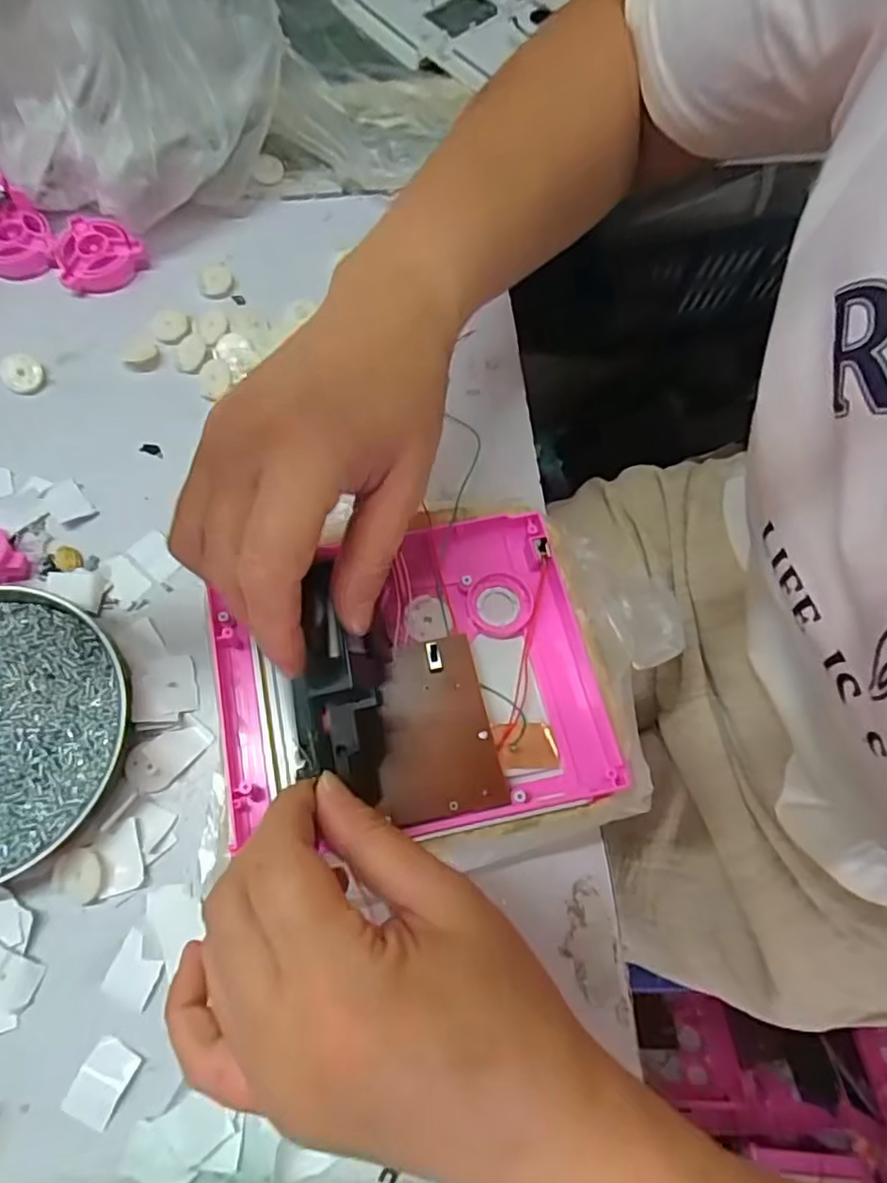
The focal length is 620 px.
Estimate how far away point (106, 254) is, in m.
0.398
